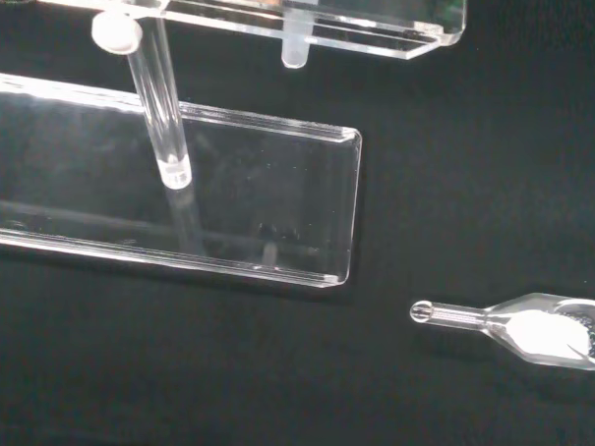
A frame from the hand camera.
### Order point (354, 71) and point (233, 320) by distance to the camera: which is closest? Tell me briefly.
Measured from the camera, the closer of point (354, 71) and point (233, 320) is point (233, 320).

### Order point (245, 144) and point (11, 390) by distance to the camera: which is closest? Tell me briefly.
Measured from the camera, the closer of point (245, 144) and point (11, 390) is point (11, 390).

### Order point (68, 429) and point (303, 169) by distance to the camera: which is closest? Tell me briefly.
Measured from the camera, the closer of point (68, 429) and point (303, 169) is point (68, 429).

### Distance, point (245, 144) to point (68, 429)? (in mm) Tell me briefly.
The 3D distance between point (245, 144) and point (68, 429) comes to 173 mm.

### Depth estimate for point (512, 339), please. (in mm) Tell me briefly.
Point (512, 339) sits 312 mm from the camera.

